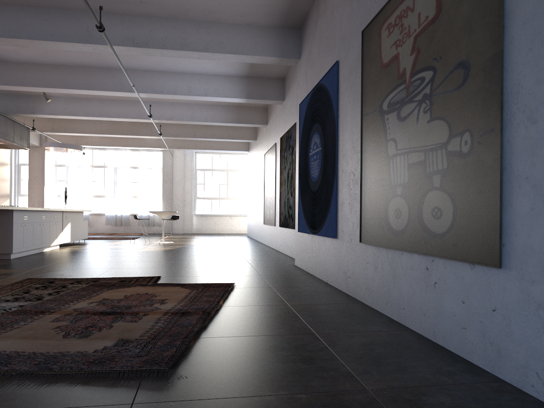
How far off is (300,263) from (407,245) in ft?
13.5

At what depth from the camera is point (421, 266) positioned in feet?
11.2

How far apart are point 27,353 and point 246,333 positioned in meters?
1.36

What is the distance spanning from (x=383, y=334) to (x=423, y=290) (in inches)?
16.6

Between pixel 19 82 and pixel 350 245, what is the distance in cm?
840

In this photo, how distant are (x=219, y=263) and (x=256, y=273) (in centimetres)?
156

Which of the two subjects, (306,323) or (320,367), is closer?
(320,367)

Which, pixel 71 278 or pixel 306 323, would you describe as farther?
pixel 71 278

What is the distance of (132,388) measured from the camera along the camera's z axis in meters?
2.28

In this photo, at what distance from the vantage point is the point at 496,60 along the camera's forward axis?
2.52 m

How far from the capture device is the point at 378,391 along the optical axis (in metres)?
2.28

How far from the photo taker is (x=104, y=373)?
2.49 m

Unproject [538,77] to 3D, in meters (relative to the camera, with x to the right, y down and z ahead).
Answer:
(1.17, -0.65, 2.23)

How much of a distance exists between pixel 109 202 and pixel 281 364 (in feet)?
65.0

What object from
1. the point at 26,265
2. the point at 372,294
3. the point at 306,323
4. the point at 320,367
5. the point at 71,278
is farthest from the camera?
the point at 26,265

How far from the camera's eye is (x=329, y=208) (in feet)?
19.3

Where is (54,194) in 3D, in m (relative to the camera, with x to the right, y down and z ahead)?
(-10.36, -0.88, 20.57)

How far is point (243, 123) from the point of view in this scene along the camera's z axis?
44.2 ft

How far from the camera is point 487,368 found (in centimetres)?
259

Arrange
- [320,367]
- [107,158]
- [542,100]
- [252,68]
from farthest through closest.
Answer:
[107,158] > [252,68] > [320,367] > [542,100]

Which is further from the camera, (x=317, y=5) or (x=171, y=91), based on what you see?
(x=171, y=91)

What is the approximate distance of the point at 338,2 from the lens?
5.61 m

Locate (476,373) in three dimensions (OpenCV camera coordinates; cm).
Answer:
(100, 86, 255)
